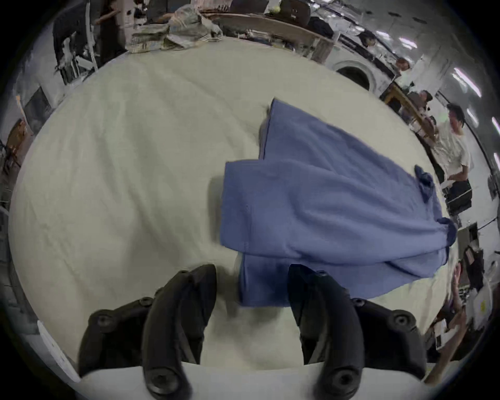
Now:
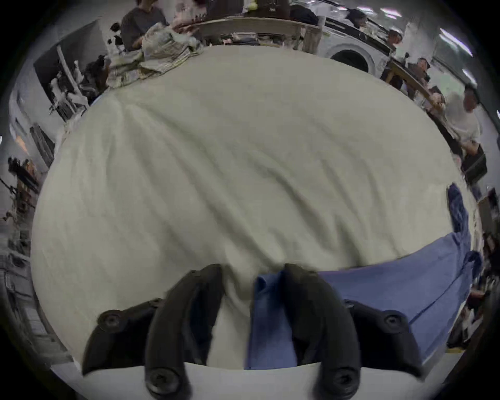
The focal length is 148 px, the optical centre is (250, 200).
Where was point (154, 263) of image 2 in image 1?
[160, 184]
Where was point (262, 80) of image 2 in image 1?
[277, 71]
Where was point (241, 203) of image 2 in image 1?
[256, 145]
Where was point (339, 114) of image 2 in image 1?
[337, 110]
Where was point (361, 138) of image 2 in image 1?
[354, 131]
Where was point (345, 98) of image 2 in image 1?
[344, 101]
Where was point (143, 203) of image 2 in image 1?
[159, 133]
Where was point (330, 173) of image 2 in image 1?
[327, 145]
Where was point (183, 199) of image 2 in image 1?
[203, 134]
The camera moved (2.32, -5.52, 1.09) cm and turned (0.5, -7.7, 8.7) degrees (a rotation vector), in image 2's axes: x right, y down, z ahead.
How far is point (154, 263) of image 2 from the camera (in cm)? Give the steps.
Same point in image 1: (160, 184)
Lens distortion: too large to triangulate
Depth ≈ 10.2 cm
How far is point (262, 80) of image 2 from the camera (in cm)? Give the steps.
Same point in image 1: (277, 71)
Lens distortion: too large to triangulate
Depth ≈ 21.2 cm
